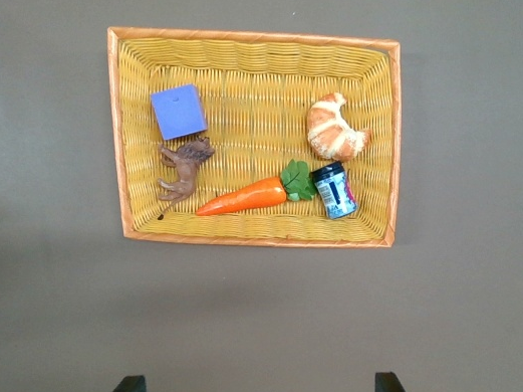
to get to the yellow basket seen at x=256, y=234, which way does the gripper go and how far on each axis Left by 32 millimeters / up by 17 millimeters / forward by 414 millimeters.
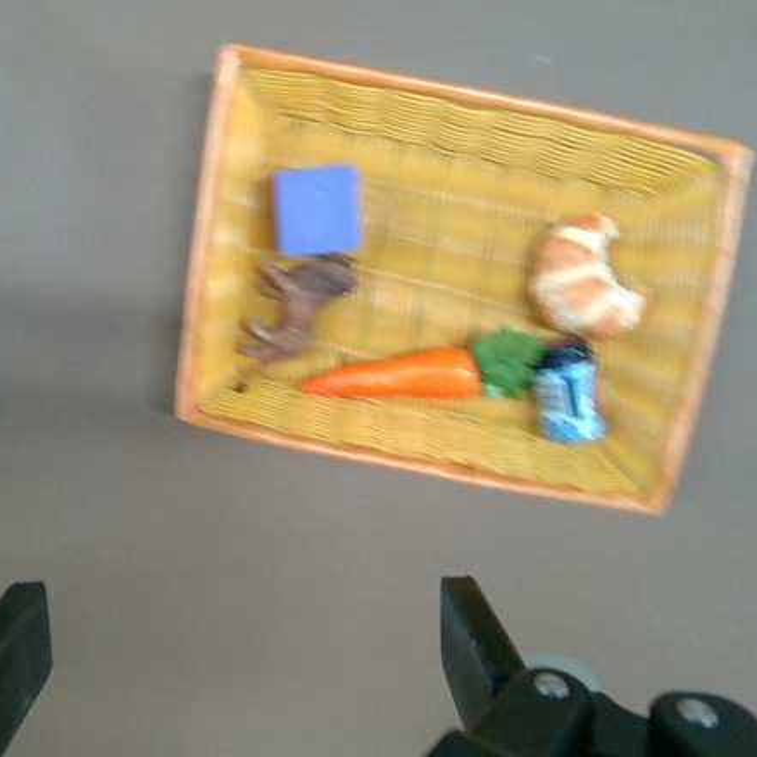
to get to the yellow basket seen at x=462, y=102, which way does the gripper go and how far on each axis Right by 136 millimeters / up by 196 millimeters / forward by 334 millimeters.
